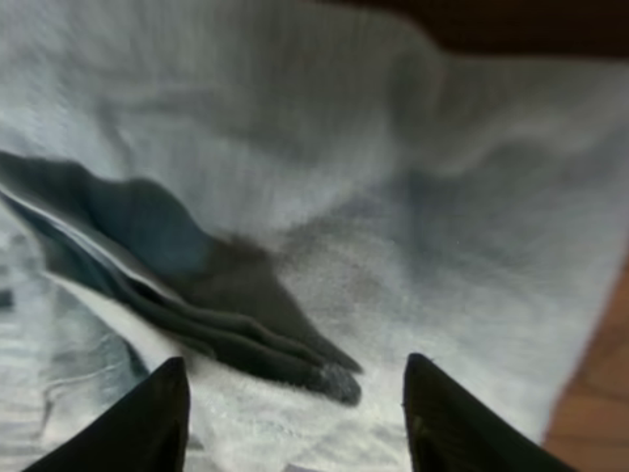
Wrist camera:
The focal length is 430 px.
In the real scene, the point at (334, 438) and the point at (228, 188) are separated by 4.5 in, point to point.
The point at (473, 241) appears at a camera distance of 5.4 in.
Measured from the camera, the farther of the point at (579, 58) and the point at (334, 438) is the point at (334, 438).
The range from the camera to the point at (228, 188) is 4.9 in.
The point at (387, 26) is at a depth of 4.4 in.
